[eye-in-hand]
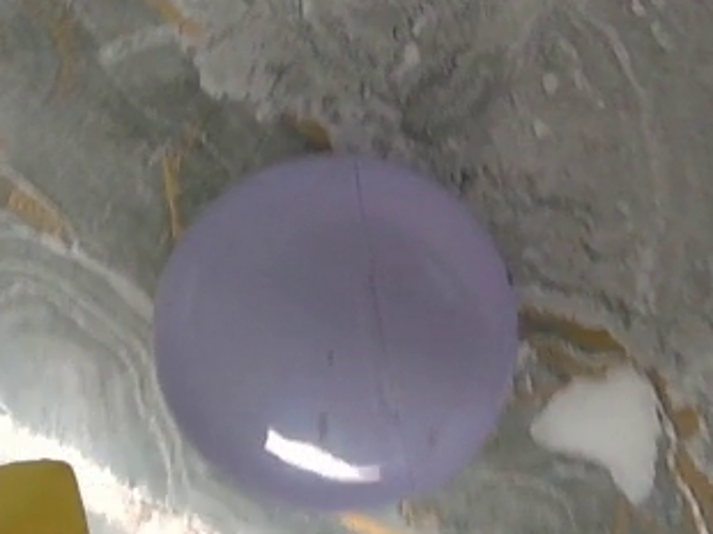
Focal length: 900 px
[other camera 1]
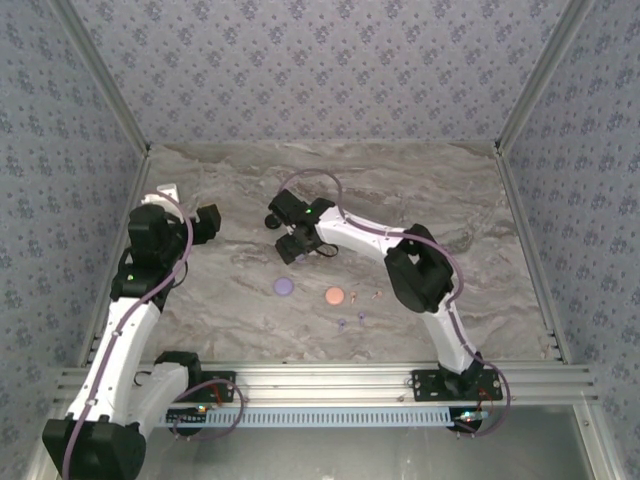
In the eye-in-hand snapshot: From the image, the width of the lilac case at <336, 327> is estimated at 4.9cm.
